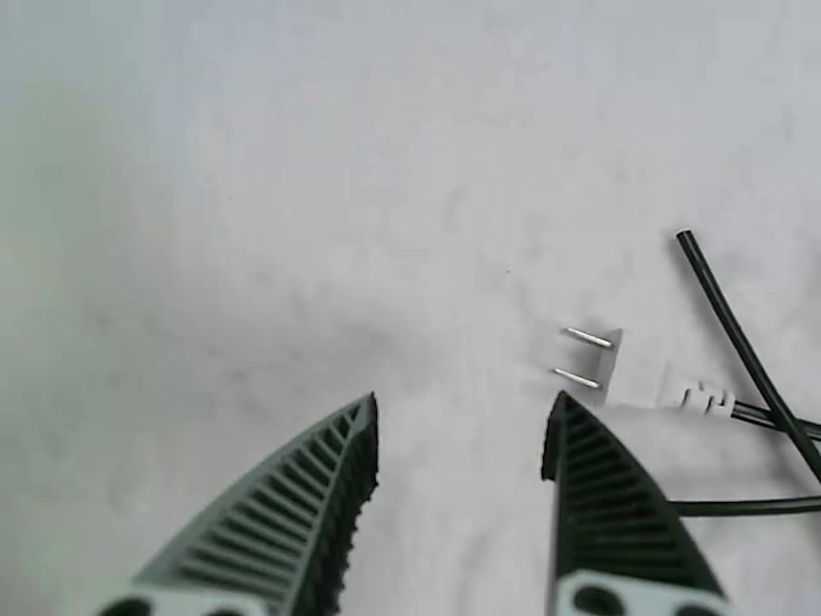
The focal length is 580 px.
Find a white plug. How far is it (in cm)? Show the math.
Location: (634, 372)
Edges: (634, 405), (657, 350)
Apparent size = √((657 − 634)² + (405 − 350)²) = 60 px
Actual size ≈ 1.8 cm
Distance = focal length × actual size ÷ apparent size = 580 × 1.8 ÷ 60 = 17.4 cm
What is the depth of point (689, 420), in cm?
17.8
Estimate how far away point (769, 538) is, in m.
0.171
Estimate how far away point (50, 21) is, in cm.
21.4
